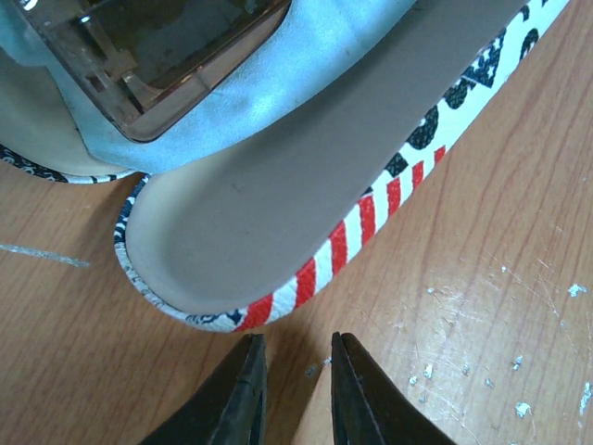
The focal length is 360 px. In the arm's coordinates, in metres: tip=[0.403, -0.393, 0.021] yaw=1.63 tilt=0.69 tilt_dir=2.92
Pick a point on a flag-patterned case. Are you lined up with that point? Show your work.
Flag-patterned case: at (366, 218)
Spot straight below the gripper: (293, 353)
Error right in the image ~ 0.004 m
Error up in the image ~ 0.028 m
Image right, in the arm's axes = (cos(yaw), sin(yaw)) = (cos(1.63), sin(1.63)) = (-0.059, 0.998)
Image up, in the arm's axes = (-sin(yaw), cos(yaw)) = (-0.998, -0.059)
Move = error right * image right + error up * image up = 0.004 * (-0.059, 0.998) + 0.028 * (-0.998, -0.059) = (-0.028, 0.002) m
Goal = tip + move = (0.403, -0.393) + (-0.028, 0.002) = (0.375, -0.391) m
Length of the move = sqrt((-0.028)**2 + 0.002**2) = 0.028 m
Lined up (within 0.02 m)? 0.028 >= 0.02, so no
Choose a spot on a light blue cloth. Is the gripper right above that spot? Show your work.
Light blue cloth: at (306, 65)
Spot straight below the gripper: (293, 353)
Error right in the image ~ 0.001 m
Error up in the image ~ 0.079 m
Image right, in the arm's axes = (cos(yaw), sin(yaw)) = (cos(1.63), sin(1.63)) = (-0.059, 0.998)
Image up, in the arm's axes = (-sin(yaw), cos(yaw)) = (-0.998, -0.059)
Move = error right * image right + error up * image up = 0.001 * (-0.059, 0.998) + 0.079 * (-0.998, -0.059) = (-0.079, -0.004) m
Goal = tip + move = (0.403, -0.393) + (-0.079, -0.004) = (0.324, -0.397) m
Length of the move = sqrt((-0.079)**2 + (-0.004)**2) = 0.079 m
Lined up (within 0.02 m)? 0.079 >= 0.02, so no
